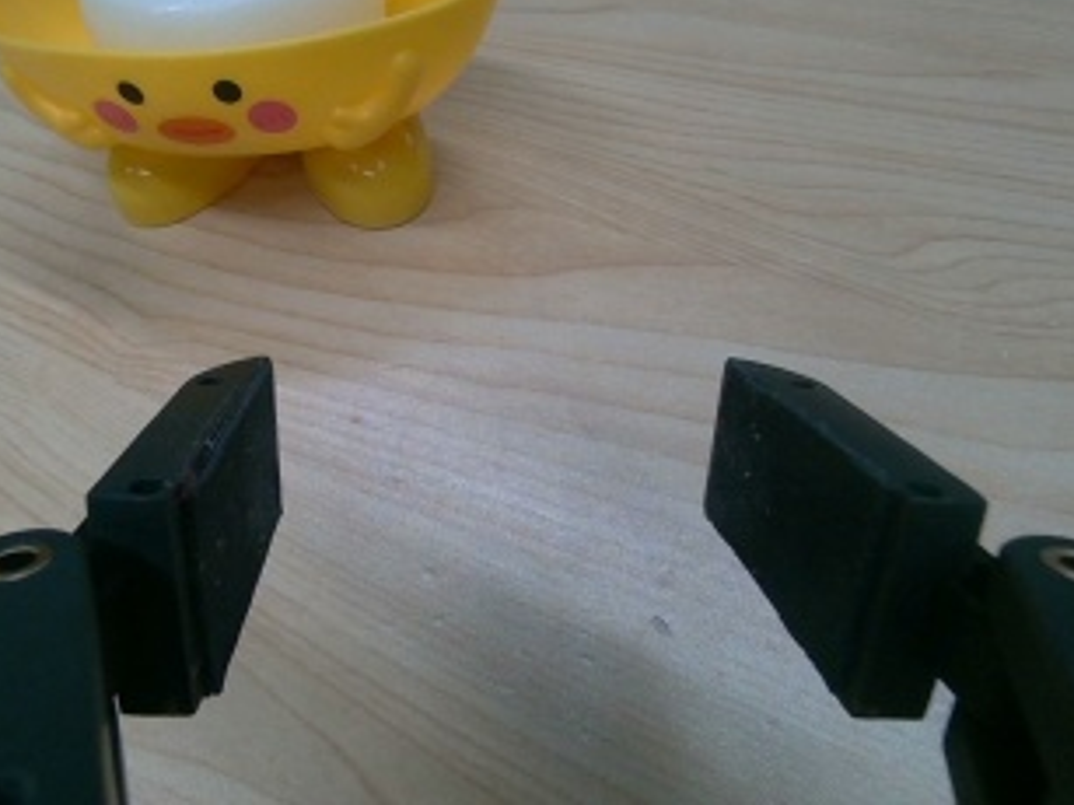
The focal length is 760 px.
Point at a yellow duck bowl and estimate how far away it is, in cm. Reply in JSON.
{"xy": [323, 96], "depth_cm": 15.4}
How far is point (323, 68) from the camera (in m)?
0.15
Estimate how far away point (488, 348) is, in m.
0.17
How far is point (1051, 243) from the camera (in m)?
0.17
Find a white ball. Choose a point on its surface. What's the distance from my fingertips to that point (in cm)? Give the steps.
Where the fingertips would meet: at (492, 429), depth ≈ 11.2 cm
White ball: at (159, 8), depth ≈ 14.9 cm
Forward = object depth − fingertip depth = 14.9 − 11.2 = 3.7 cm
Right of the fingertips ≈ -6.3 cm
Down from the fingertips ≈ -8.1 cm
Straight-line distance = √(forward² + right² + down²) = √(3.7² + (-6.3)² + (-8.1)²) = 10.9 cm
